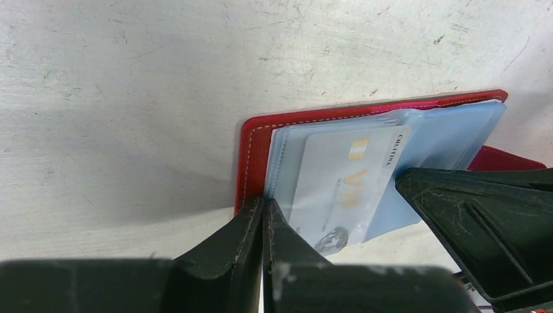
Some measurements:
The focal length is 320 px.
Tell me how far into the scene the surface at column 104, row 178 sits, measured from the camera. 10.9cm
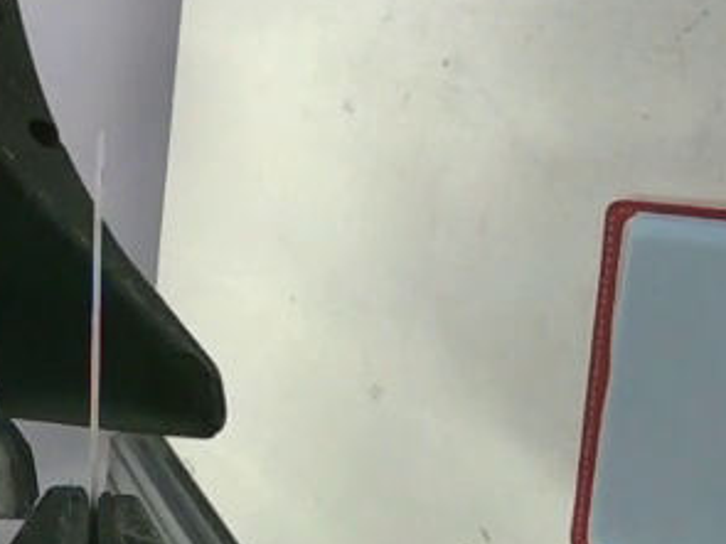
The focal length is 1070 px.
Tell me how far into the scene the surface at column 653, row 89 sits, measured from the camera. 31.9cm
